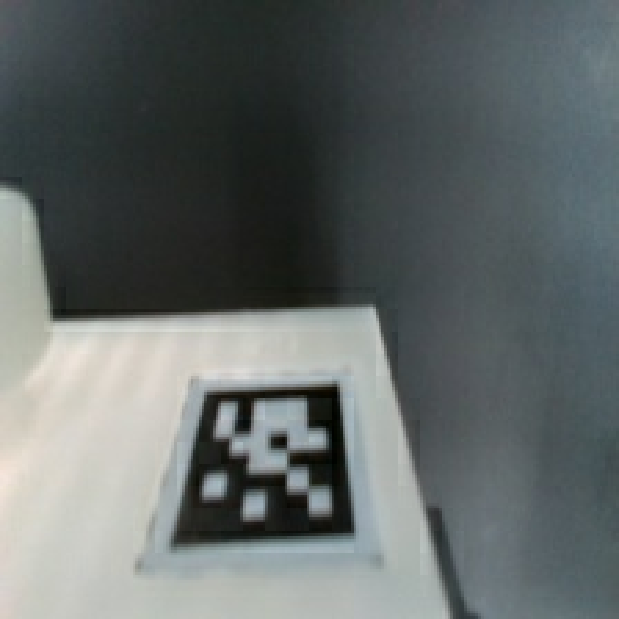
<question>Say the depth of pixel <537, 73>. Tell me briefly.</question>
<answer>Pixel <537, 73> appears at a camera distance of 8.7 cm.</answer>
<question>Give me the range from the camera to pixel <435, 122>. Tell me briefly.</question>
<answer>From the viewpoint of this photo, pixel <435, 122> is 8.8 cm away.</answer>
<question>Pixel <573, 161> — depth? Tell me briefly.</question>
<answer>The distance from the camera to pixel <573, 161> is 9.1 cm.</answer>
